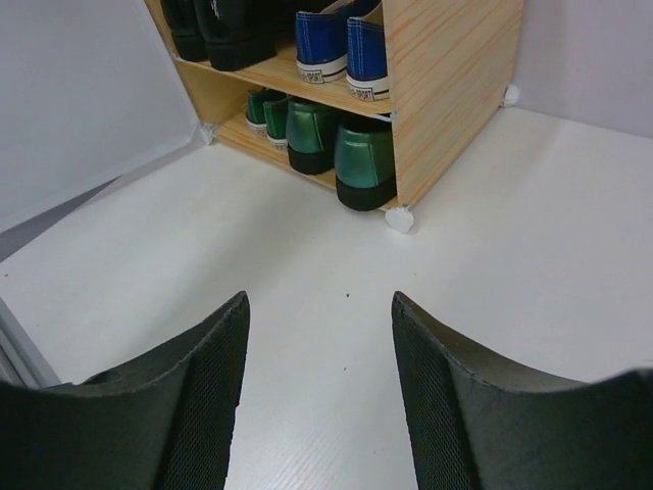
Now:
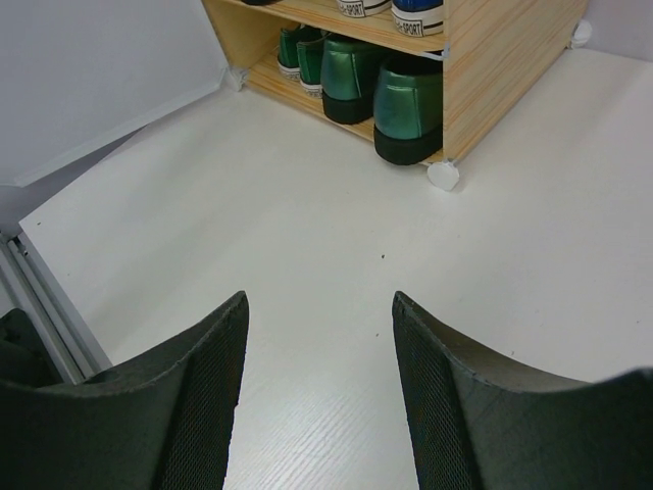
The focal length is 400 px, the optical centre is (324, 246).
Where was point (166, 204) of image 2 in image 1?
[139, 252]
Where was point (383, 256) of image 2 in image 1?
[348, 295]
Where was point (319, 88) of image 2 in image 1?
[285, 142]
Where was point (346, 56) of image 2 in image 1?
[308, 115]
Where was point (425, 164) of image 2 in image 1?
[383, 210]
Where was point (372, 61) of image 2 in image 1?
[332, 120]
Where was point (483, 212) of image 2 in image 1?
[436, 252]
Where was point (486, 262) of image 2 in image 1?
[441, 297]
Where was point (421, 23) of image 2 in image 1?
[372, 90]
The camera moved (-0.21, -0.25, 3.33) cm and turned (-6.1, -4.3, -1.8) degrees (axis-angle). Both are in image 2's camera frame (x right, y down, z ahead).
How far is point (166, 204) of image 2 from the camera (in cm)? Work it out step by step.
In image 1: (139, 252)
Lens distortion: small
With the camera's turn undone = (139, 252) rotated by (6.1, 4.3, 1.8) degrees = (174, 205)
Shift in x = 174 - 166 = 8 px, too small to triangulate
Estimated depth ~ 55.1 cm
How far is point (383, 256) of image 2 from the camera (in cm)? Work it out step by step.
In image 1: (348, 295)
Lens distortion: small
With the camera's turn undone = (348, 295) rotated by (6.1, 4.3, 1.8) degrees = (377, 254)
Shift in x = 377 - 383 = -6 px, too small to triangulate
Estimated depth ~ 42.8 cm
